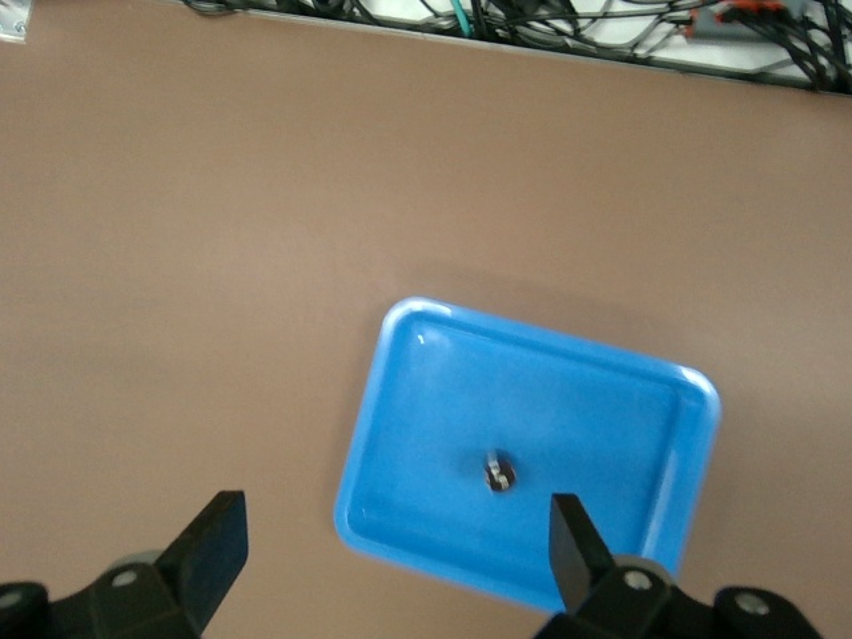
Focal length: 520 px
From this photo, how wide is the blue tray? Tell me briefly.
337 millimeters

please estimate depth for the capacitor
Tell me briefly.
Estimated at 496 millimeters.

